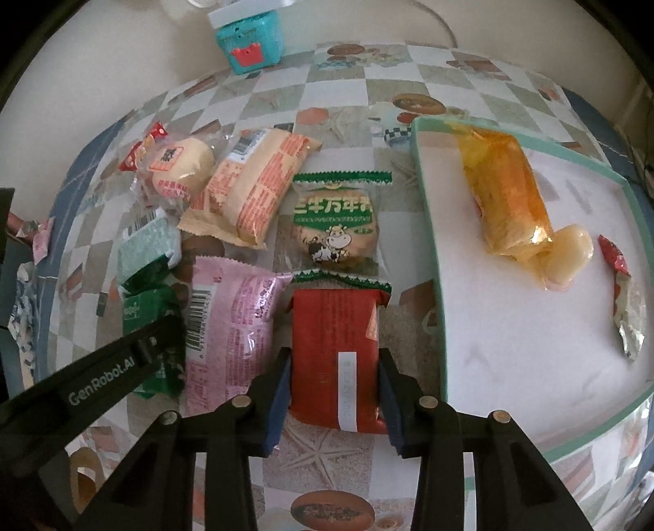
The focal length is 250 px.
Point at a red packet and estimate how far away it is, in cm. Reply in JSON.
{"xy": [337, 351], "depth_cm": 11.0}
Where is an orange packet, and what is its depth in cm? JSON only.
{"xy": [507, 196], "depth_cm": 10.3}
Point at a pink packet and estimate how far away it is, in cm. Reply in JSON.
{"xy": [233, 327], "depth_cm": 11.2}
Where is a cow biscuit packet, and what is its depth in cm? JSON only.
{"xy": [335, 229], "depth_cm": 13.6}
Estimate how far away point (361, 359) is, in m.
0.108
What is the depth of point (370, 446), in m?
0.122
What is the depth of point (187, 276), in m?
0.165
